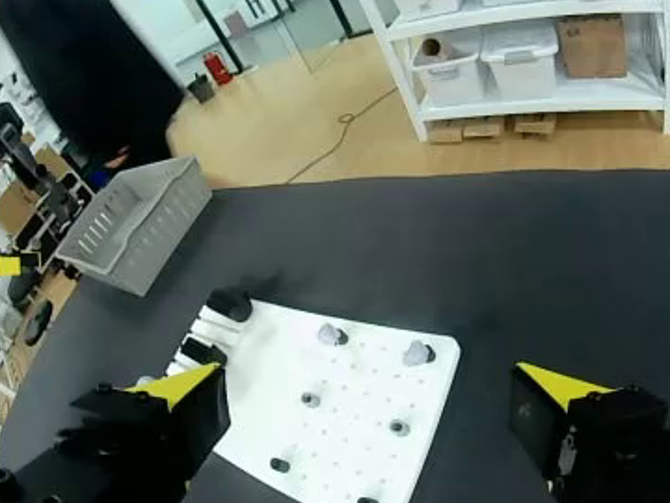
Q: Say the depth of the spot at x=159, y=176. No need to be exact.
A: 0.7 metres.
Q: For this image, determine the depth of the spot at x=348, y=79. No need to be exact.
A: 2.7 metres.
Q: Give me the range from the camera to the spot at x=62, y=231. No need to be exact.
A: 2.1 metres.
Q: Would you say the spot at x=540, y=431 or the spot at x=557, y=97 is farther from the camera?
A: The spot at x=557, y=97.
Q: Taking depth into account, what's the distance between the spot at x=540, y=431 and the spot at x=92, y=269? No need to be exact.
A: 0.6 metres.
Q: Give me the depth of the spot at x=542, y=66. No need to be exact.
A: 1.2 metres.
